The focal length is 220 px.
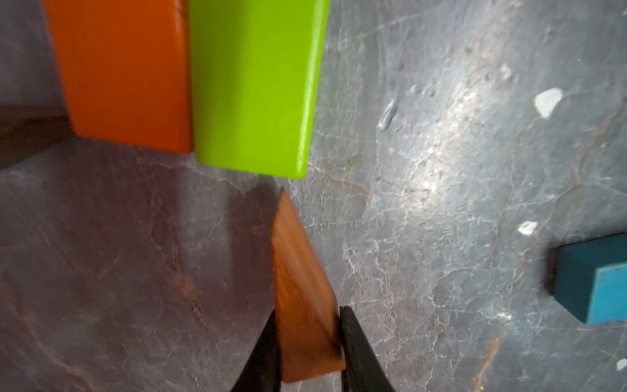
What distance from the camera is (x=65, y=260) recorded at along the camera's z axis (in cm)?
10.9

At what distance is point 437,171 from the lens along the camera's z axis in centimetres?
8.7

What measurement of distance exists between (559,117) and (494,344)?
0.113m

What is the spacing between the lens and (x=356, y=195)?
0.300 feet

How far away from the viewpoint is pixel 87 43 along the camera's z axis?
48mm

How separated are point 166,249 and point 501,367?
0.639ft

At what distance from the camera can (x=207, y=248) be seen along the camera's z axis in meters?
0.104

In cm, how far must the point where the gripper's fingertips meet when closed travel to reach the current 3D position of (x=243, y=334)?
5.3

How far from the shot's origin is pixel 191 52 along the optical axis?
4.9cm

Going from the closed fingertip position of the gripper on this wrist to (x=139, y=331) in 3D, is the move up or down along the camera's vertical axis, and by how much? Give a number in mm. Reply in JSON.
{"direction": "down", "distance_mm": 23}

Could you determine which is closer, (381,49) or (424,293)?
(381,49)

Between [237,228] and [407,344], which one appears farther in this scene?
[407,344]

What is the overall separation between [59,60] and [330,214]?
8.7cm

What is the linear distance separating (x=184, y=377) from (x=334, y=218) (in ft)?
0.471

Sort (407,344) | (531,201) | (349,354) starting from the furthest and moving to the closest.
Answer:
(407,344)
(531,201)
(349,354)

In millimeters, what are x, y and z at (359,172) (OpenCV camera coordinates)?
(19, -8, 88)

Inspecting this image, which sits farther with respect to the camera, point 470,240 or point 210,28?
point 470,240

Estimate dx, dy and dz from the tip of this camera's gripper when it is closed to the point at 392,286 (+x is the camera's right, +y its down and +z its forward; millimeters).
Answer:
(40, -8, 13)

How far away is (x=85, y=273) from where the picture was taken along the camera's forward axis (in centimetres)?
11.2

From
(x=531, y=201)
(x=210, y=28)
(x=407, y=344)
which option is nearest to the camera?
(x=210, y=28)

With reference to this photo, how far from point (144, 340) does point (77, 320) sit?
37 mm

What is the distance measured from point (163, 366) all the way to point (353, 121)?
0.176 metres

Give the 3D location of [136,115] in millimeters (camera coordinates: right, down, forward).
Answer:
(-43, -18, 54)

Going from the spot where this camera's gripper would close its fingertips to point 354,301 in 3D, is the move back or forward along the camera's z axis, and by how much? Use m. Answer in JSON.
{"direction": "forward", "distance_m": 0.018}

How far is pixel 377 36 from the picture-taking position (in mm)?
71

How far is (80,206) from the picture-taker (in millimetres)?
98

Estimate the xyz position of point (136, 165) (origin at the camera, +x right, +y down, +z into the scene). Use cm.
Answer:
(-7.1, -1.1, 9.0)
